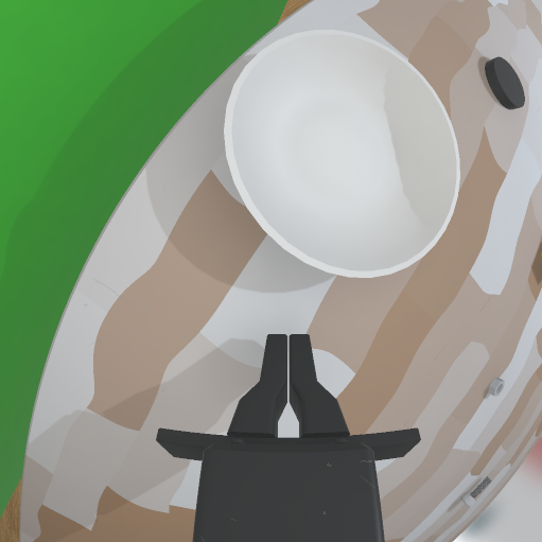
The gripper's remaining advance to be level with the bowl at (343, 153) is 2.4 inches.
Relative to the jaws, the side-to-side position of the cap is 7.3 inches to the right.
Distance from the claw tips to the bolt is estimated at 14.6 inches.
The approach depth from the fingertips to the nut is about 0.5 inches.
